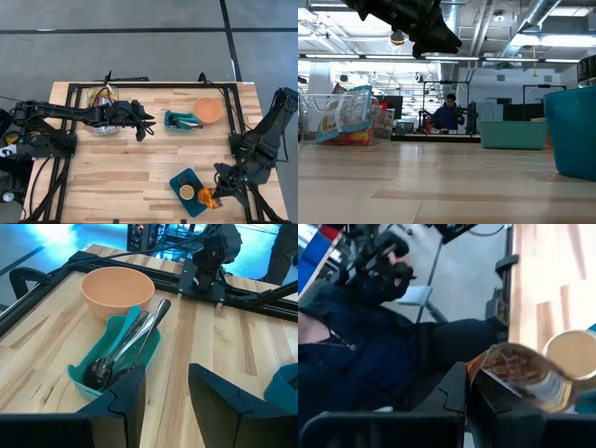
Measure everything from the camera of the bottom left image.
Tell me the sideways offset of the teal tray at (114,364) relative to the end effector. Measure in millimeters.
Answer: 73 millimeters to the left
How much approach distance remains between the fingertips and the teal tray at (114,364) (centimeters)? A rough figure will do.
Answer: 21 centimeters
